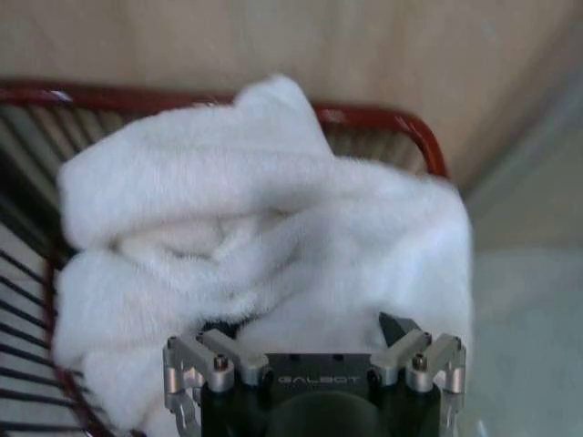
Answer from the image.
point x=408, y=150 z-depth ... 280 millimetres
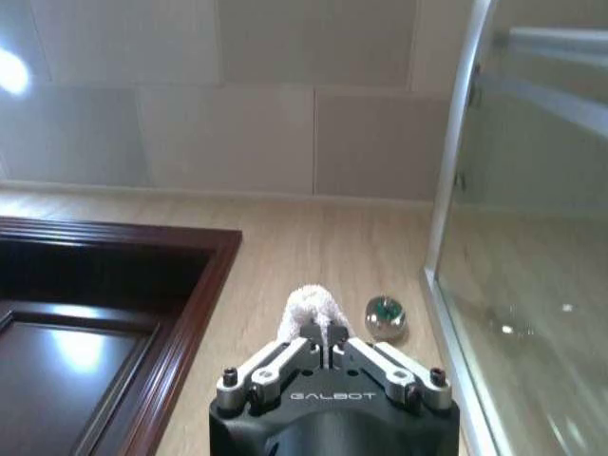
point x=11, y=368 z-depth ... 718 millimetres
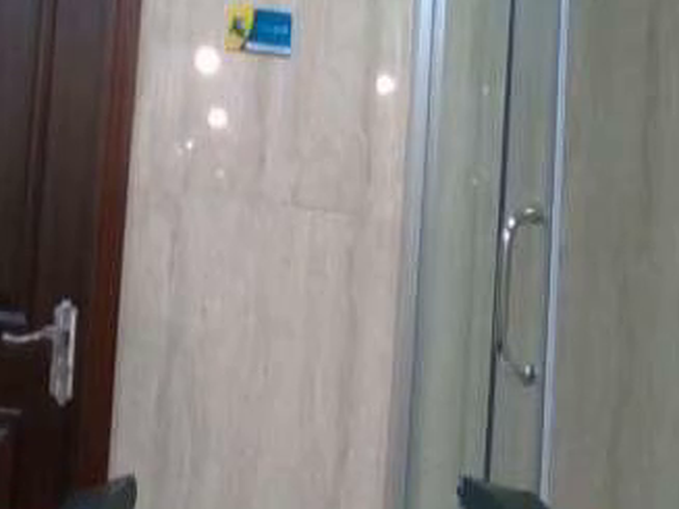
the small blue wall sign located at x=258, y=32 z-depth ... 1187 millimetres
